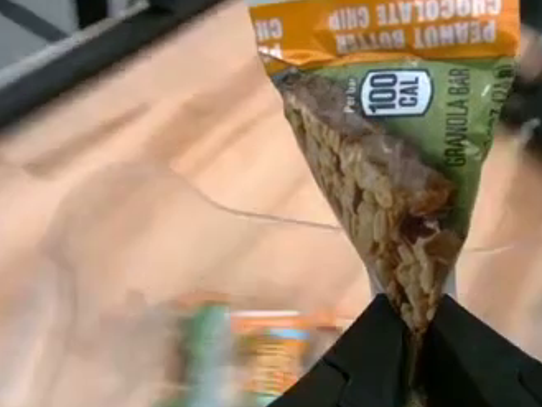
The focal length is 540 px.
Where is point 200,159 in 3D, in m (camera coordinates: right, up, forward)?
(-0.049, 0.032, 0.404)

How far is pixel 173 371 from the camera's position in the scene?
29.8 centimetres

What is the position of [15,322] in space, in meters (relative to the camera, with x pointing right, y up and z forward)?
(-0.134, -0.064, 0.310)

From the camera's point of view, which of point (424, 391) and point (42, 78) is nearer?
point (424, 391)

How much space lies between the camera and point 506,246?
39.1cm

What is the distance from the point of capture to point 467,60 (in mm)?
82

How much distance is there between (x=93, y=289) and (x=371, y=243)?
0.268m

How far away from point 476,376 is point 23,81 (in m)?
0.415

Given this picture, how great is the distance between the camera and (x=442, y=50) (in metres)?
0.083

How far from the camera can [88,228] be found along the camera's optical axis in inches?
13.92

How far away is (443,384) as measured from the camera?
79mm

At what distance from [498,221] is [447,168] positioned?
0.359m

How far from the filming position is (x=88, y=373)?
297 mm

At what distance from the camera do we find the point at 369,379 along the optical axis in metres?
0.067

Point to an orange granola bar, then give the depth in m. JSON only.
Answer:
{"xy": [396, 140], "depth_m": 0.085}

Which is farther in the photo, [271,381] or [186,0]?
[186,0]
